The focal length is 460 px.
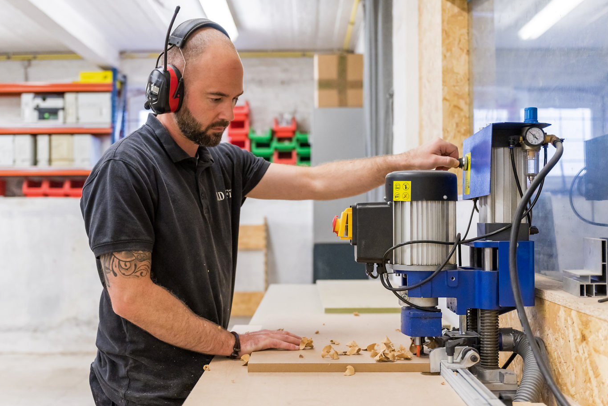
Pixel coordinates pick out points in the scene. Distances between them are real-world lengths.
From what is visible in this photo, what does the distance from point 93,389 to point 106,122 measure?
463cm

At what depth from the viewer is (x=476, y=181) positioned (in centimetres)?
104

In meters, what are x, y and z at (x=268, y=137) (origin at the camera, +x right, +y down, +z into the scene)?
(-0.42, -0.76, 5.35)

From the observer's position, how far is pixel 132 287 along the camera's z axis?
1020 mm

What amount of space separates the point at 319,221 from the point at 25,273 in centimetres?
291

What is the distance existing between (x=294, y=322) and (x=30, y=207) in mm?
4031

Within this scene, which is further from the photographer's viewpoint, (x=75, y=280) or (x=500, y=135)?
(x=75, y=280)

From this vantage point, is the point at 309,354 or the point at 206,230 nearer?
the point at 309,354

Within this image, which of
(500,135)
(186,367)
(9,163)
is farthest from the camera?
(9,163)

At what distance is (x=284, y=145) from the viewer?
5.32 metres

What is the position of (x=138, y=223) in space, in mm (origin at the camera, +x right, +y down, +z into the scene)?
(-381, 48, 1052)

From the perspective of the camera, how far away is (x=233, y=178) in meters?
1.54

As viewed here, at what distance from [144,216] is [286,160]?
4316 millimetres

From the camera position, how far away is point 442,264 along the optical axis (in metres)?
0.95

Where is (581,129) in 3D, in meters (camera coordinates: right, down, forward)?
(0.63, -0.17, 1.06)

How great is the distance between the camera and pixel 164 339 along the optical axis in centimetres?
108

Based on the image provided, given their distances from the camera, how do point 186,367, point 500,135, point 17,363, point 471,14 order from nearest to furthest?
1. point 500,135
2. point 186,367
3. point 471,14
4. point 17,363

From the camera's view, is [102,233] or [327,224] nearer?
[102,233]

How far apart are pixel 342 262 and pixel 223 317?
3356 mm

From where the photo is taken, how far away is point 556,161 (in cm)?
84

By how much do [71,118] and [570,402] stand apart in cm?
560

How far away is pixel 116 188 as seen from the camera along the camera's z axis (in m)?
1.06

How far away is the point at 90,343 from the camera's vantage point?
449 centimetres
